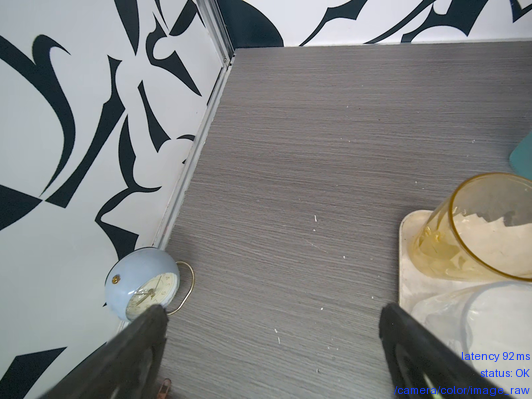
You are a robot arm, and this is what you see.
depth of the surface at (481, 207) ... 215 millimetres
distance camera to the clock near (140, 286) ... 277 millimetres
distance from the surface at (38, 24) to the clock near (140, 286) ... 291 millimetres
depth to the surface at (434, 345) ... 73 millimetres
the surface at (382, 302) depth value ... 293 millimetres
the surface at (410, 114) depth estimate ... 380 millimetres
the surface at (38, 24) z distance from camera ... 236 millimetres
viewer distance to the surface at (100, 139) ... 319 millimetres
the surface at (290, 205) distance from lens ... 367 millimetres
